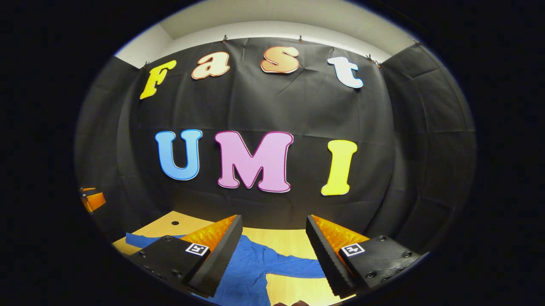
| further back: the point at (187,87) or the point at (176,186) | the point at (176,186) |
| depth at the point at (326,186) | 0.620 meters |
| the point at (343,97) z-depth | 0.580 meters |
